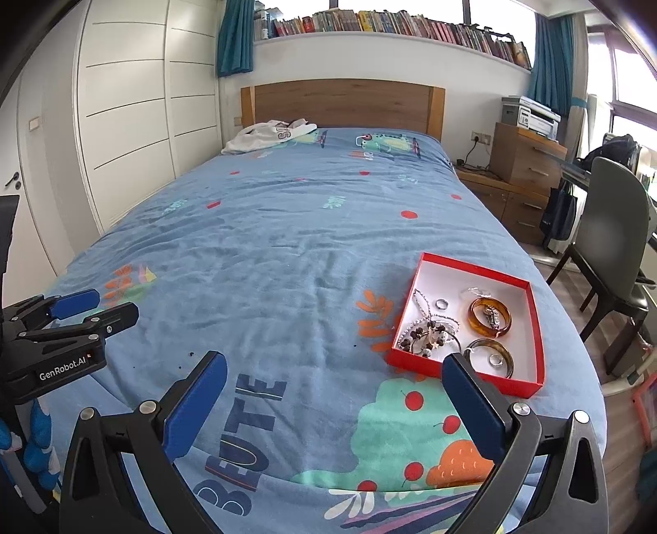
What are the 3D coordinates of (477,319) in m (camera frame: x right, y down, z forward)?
(0.207, 0.057, 0.322)

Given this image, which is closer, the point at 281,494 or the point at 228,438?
the point at 281,494

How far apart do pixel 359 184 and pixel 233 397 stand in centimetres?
73.9

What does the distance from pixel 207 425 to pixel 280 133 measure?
157.9 centimetres

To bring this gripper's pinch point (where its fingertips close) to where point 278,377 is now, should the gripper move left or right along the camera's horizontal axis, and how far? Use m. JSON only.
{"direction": "left", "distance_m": 0.067}

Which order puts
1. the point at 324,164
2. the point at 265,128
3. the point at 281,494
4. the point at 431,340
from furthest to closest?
the point at 265,128, the point at 324,164, the point at 431,340, the point at 281,494

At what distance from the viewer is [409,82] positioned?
1363mm

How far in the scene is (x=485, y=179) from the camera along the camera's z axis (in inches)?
54.93

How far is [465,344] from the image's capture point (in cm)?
30.5

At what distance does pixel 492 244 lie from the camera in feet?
1.670

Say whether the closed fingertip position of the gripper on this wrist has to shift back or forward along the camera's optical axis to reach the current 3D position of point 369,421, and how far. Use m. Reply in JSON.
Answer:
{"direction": "forward", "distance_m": 0.100}

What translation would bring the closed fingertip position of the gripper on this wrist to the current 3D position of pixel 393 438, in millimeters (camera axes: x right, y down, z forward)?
(59, 123, 86)

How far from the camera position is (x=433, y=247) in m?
0.485

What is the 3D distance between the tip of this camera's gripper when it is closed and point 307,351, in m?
0.186

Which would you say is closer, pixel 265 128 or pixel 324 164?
pixel 324 164

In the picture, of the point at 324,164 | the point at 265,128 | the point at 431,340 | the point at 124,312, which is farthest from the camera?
the point at 265,128

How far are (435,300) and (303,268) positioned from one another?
221 mm

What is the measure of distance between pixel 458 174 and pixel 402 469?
66.19 inches

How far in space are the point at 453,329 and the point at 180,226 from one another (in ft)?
2.165

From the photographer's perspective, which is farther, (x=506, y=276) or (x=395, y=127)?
(x=395, y=127)

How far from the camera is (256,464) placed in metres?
0.204

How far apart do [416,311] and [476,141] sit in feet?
6.330

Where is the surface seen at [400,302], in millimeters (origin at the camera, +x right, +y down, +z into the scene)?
(99, 33, 367)

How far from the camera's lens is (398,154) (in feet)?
4.120

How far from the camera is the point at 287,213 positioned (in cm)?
59.5

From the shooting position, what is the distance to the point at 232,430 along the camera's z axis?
228 mm

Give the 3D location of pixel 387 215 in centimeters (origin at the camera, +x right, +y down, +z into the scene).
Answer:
(13.1, -16.2, 61.0)
